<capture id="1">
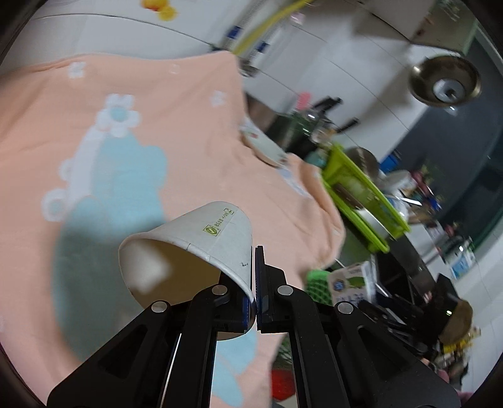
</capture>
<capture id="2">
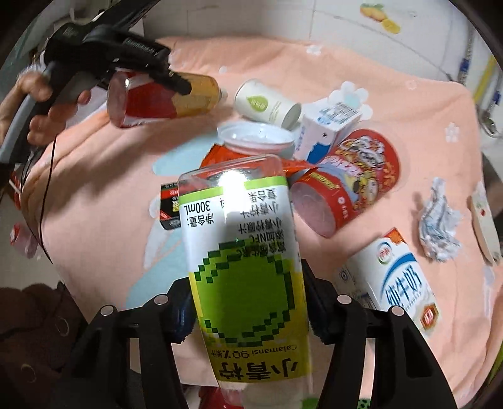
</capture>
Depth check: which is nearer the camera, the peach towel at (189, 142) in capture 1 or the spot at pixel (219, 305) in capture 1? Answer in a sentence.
The spot at pixel (219, 305) in capture 1 is in front.
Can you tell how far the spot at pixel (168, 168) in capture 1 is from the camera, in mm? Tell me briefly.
About 321 mm.
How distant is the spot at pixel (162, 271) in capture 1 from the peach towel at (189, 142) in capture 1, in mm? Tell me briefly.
Roughly 347 mm in a straight line.
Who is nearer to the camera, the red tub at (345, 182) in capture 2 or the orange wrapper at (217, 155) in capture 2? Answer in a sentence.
The red tub is nearer the lens.
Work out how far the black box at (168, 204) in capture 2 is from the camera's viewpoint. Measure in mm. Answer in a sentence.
Its depth is about 166 mm.
